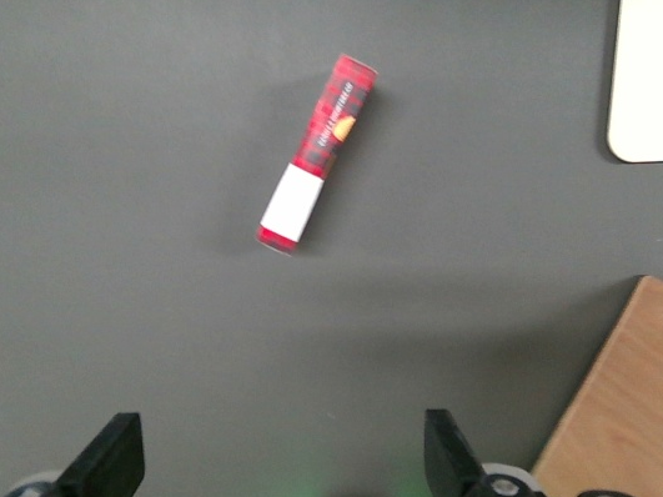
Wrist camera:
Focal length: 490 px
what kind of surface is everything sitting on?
a plain grey surface

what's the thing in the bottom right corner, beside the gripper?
a light brown wooden board or panel

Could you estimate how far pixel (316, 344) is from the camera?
0.658 m.

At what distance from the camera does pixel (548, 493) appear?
0.646 m.

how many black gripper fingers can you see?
two

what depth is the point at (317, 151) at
0.508 m.

